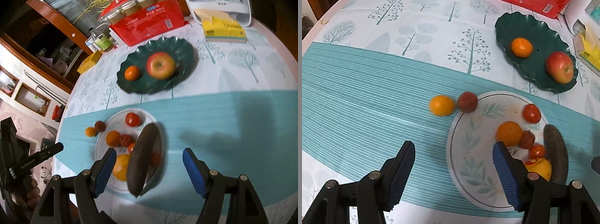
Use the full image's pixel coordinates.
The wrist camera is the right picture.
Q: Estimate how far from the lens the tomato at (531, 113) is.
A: The tomato at (531, 113) sits about 25 cm away.
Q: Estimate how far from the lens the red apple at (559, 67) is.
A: The red apple at (559, 67) sits about 26 cm away.
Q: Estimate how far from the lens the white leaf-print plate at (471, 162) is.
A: The white leaf-print plate at (471, 162) sits about 23 cm away.
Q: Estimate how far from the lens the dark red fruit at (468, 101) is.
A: The dark red fruit at (468, 101) sits about 24 cm away.
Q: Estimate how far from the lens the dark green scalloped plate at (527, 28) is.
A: The dark green scalloped plate at (527, 28) sits about 36 cm away.
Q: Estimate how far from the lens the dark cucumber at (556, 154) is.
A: The dark cucumber at (556, 154) sits about 20 cm away.
